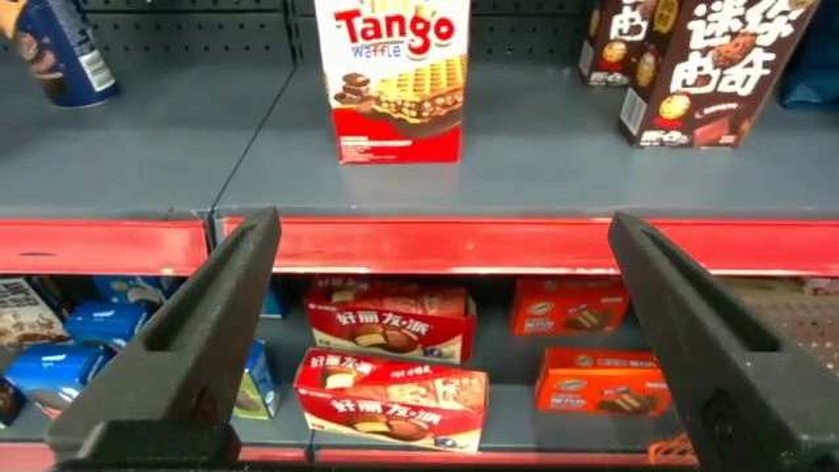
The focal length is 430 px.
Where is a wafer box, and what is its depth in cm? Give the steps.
Pixel: (397, 79)
Opposite edges: (325, 81), (466, 81)
Span in pixels = 466 − 325 = 141 px
Actual span ≈ 9.9 cm
Depth = focal length × actual span ÷ span in pixels = 430 × 9.9 ÷ 141 = 30.2 cm
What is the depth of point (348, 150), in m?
0.334
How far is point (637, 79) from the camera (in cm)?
34.5
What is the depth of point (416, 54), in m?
0.287
